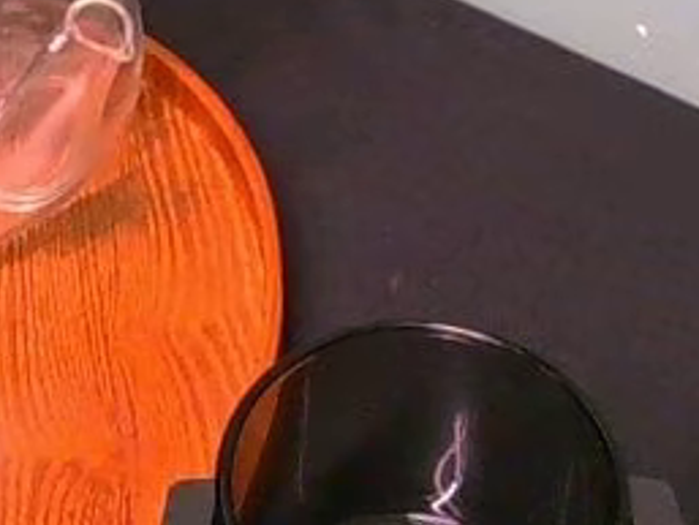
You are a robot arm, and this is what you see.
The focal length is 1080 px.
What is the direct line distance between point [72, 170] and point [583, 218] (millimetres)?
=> about 145 millimetres
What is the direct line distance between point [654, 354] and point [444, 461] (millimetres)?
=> about 89 millimetres
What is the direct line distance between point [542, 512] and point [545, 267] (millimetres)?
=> about 111 millimetres
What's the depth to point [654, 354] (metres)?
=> about 0.274 metres
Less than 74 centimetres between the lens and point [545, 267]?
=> yes
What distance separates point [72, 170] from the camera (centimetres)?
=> about 27.3 centimetres
